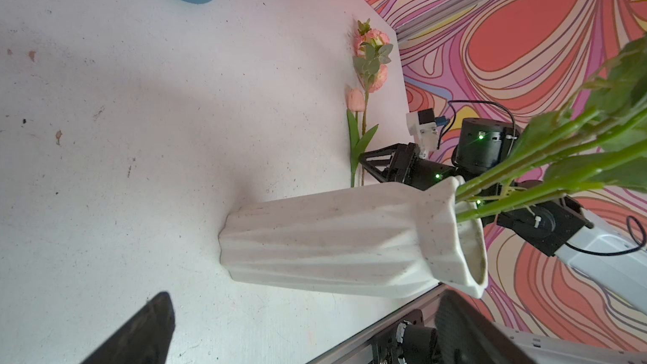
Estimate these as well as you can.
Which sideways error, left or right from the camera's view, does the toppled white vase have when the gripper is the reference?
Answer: Right.
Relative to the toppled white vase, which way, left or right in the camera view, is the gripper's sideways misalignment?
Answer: Left.
